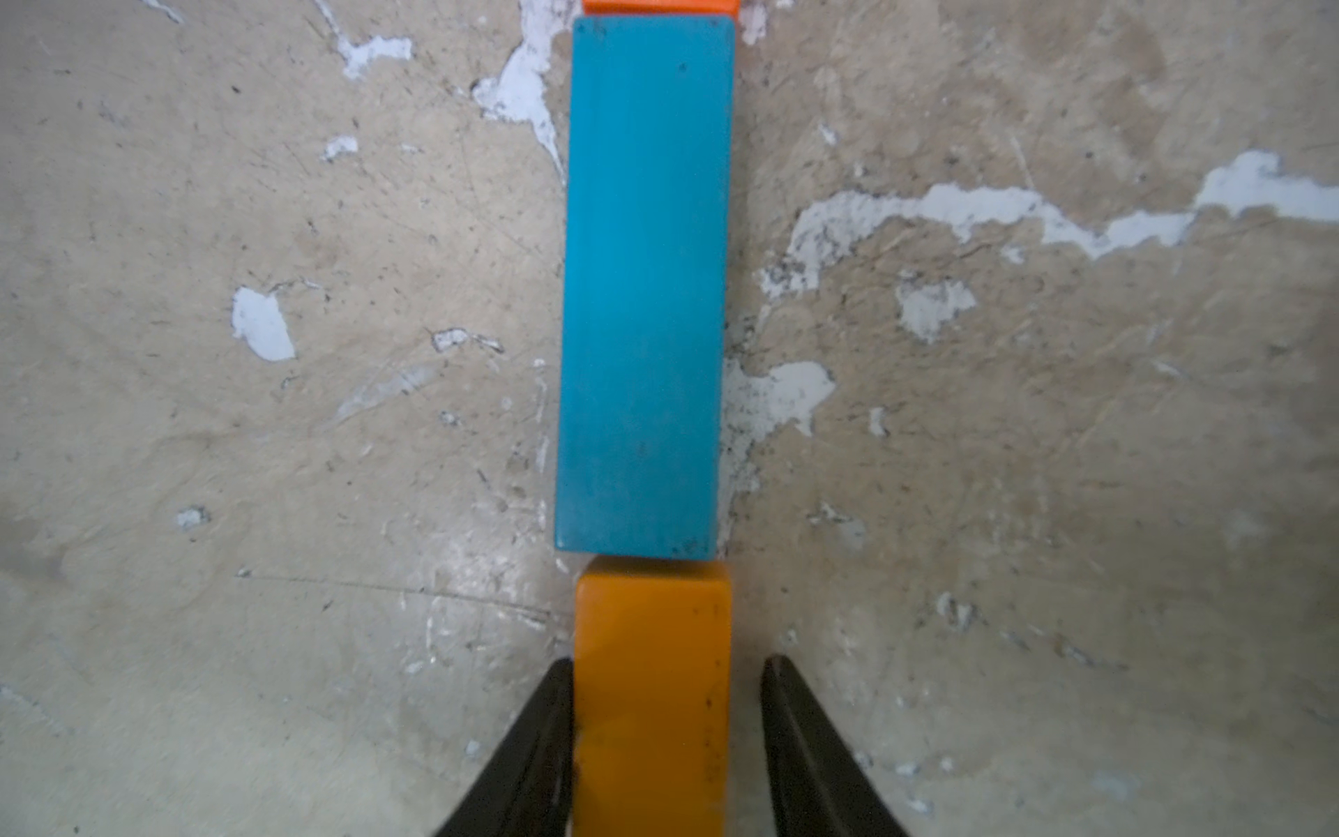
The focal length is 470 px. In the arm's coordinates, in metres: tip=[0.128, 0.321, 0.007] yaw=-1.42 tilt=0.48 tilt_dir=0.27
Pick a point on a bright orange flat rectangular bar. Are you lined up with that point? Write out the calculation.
Bright orange flat rectangular bar: at (653, 690)
Where the gripper would land: (668, 685)
Gap right in the picture ≈ -0.002 m
Gap up in the picture ≈ 0.005 m
Picture right, in the arm's axes = (cos(yaw), sin(yaw)) = (cos(-1.42), sin(-1.42)) = (0.150, -0.989)
Picture up, in the arm's axes = (-sin(yaw), cos(yaw)) = (0.989, 0.150)
Move = gap right * picture right + gap up * picture up = -0.002 * (0.150, -0.989) + 0.005 * (0.989, 0.150) = (0.005, 0.003) m
Goal = tip + move = (0.128, 0.321) + (0.005, 0.003) = (0.133, 0.324) m
Length of the move = sqrt(0.005^2 + 0.003^2) = 0.006 m
Lined up (within 0.02 m)? 0.006 < 0.02, so yes
